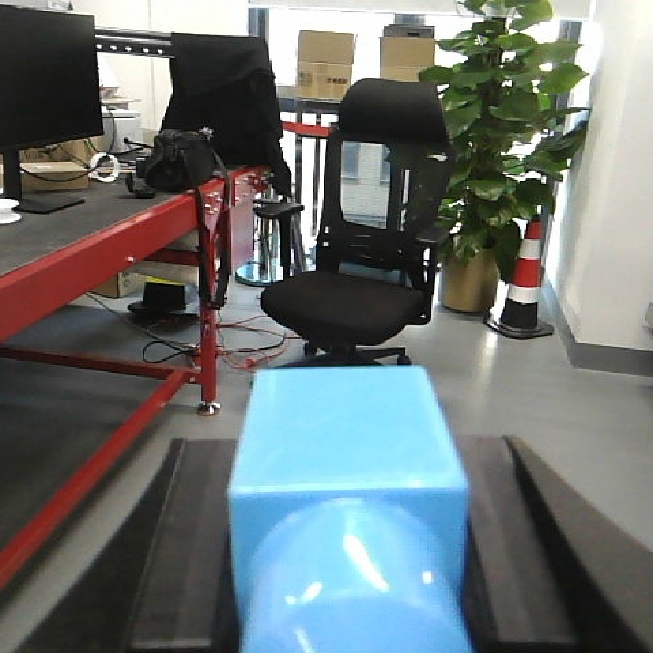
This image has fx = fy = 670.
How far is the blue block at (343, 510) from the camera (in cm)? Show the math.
Actual size ≈ 2.9 cm
Edges: (230, 514), (468, 507)
Apparent size = √((468 − 230)² + (514 − 507)²) = 238 px
Depth = focal length × actual size ÷ apparent size = 670 × 2.9 ÷ 238 = 8.2 cm
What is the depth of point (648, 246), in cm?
239.9
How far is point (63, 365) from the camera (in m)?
2.251
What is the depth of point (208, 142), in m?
2.099
